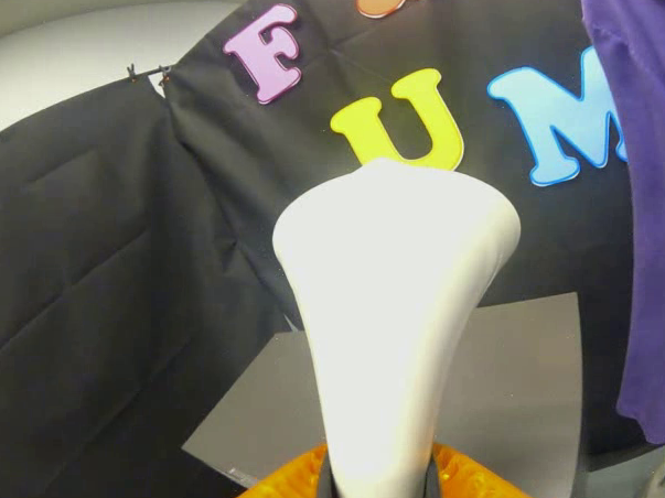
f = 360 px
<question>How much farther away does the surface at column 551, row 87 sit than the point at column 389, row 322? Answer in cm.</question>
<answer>47.2 cm.</answer>
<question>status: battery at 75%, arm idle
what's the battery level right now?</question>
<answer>75%</answer>
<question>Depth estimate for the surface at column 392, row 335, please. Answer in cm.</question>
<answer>10.3 cm.</answer>
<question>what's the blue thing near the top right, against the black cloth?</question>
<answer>a letter m</answer>
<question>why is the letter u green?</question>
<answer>the letter u is actually yellow, not green.</answer>
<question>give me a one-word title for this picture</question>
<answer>letters</answer>
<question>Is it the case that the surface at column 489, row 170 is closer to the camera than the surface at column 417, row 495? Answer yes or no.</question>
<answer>No.</answer>
